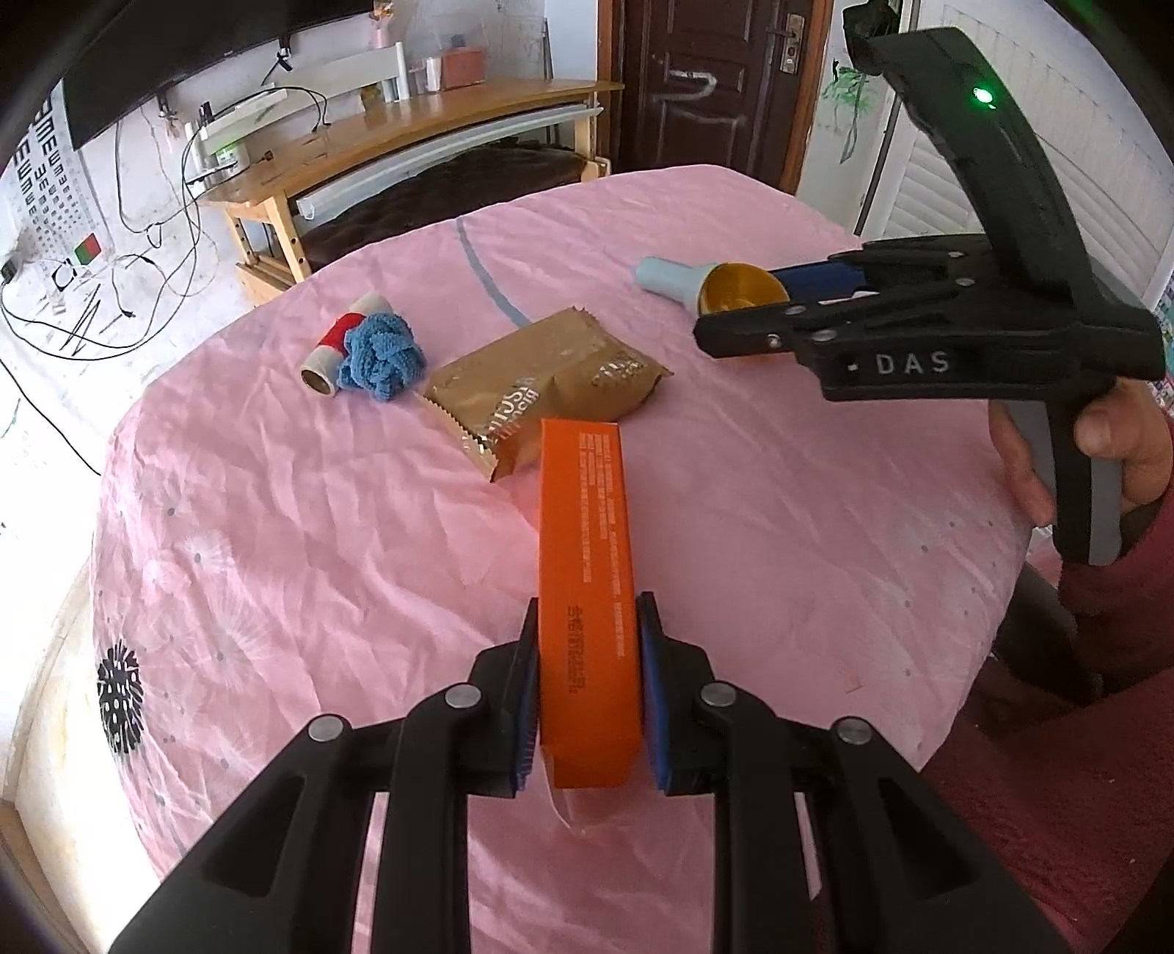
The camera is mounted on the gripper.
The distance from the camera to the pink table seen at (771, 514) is 146 millimeters.
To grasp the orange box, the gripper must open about 23 millimeters.
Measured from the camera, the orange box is 107 millimeters away.
